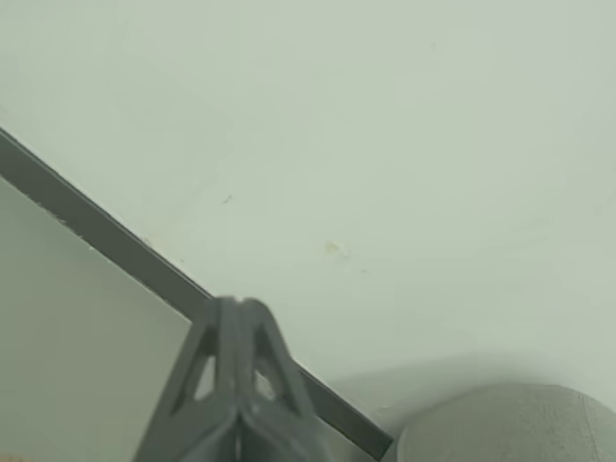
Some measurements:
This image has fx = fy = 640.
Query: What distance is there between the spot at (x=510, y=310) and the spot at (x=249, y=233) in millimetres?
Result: About 307 millimetres.
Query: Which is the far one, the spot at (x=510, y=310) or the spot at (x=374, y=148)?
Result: Probably the spot at (x=510, y=310).
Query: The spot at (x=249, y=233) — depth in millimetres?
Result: Somewhere near 719 millimetres.
